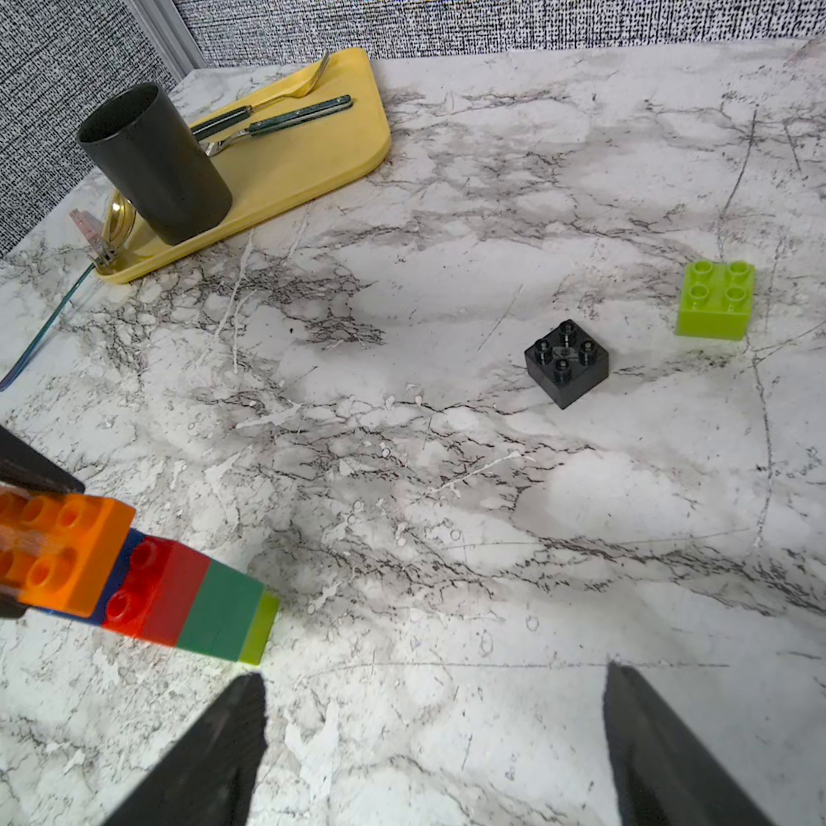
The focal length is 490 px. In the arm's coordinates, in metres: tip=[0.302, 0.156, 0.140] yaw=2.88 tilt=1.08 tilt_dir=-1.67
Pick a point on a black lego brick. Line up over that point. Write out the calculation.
Black lego brick: at (567, 361)
Spot straight below the gripper: (523, 747)
Offset right in the picture ~ 0.041 m
Offset up in the picture ~ 0.158 m
Picture right, in the arm's axes = (cos(yaw), sin(yaw)) = (cos(2.88), sin(2.88)) = (-0.966, 0.259)
Picture up, in the arm's axes = (-sin(yaw), cos(yaw)) = (-0.259, -0.966)
Move = offset right * picture right + offset up * picture up = 0.041 * (-0.966, 0.259) + 0.158 * (-0.259, -0.966) = (-0.081, -0.142) m
Goal = tip + move = (0.302, 0.156) + (-0.081, -0.142) = (0.221, 0.014) m
Distance to move = sqrt((-0.081)**2 + (-0.142)**2) = 0.163 m
Lined up already (within 0.02 m)? 0.163 >= 0.02, so no
